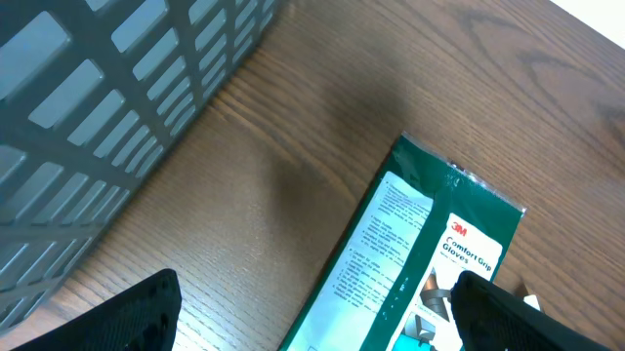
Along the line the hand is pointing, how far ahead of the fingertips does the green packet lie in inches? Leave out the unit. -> 6.3
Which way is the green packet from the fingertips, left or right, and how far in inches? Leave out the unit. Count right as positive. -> +4.1
